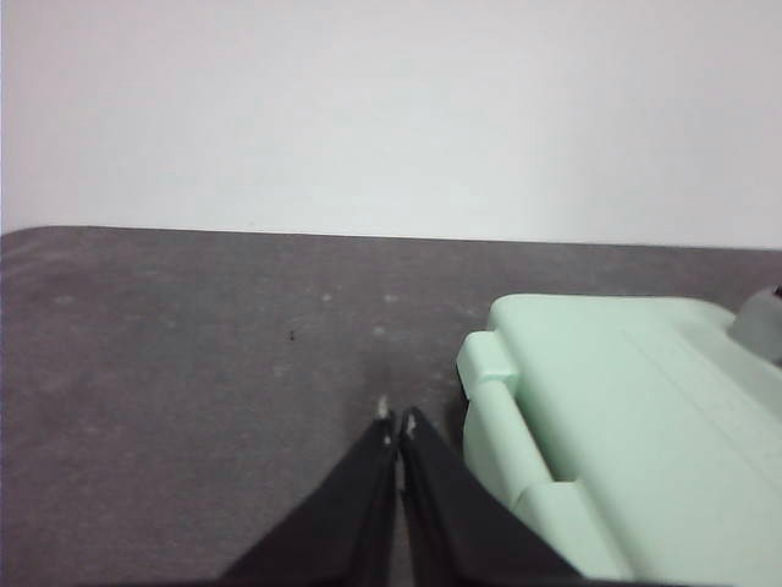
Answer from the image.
Input: How deep is the flat hinged griddle lid located at (635, 416) relative to the fingertips, in the gripper's pointing direction?
Output: The along-axis distance from the fingertips to the flat hinged griddle lid located at (635, 416) works out to 4.3 in.
Input: What direction, left or right, puts the gripper in line with the flat hinged griddle lid located at (635, 416)?
Output: Relative to the gripper, the flat hinged griddle lid located at (635, 416) is on the right.
